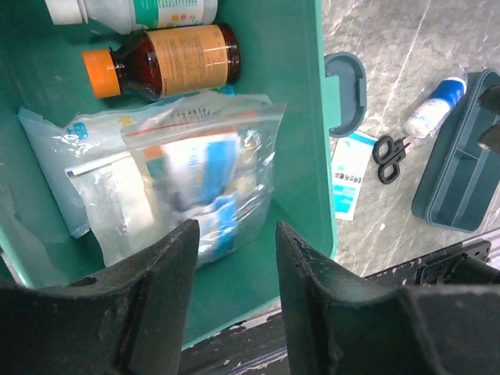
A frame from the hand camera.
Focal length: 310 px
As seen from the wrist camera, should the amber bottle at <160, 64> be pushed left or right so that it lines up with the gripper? right
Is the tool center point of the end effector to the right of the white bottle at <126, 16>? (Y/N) Y
